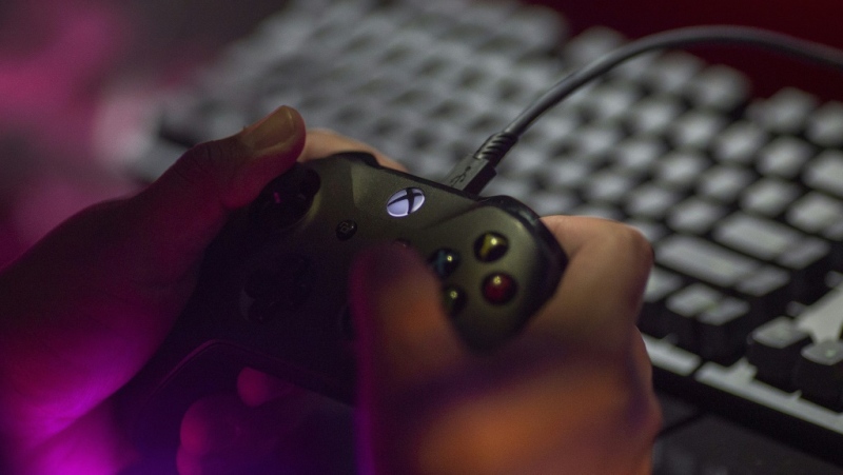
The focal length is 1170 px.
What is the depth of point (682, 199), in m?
0.512
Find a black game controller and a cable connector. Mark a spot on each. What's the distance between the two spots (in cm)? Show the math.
Black game controller: pixel (310, 282), depth ≈ 36.9 cm
Cable connector: pixel (481, 163), depth ≈ 39.8 cm
Offset in the image plane ≈ 6.8 cm
Depth offset = 39.8 - 36.9 = 2.9 cm
Total distance = √(offset in the image plane² + depth offset²) = √(6.8² + 2.9²) = 7.4 cm
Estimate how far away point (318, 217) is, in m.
0.385
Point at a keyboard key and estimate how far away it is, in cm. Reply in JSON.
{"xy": [705, 260], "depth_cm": 46.7}
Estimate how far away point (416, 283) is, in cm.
32.6
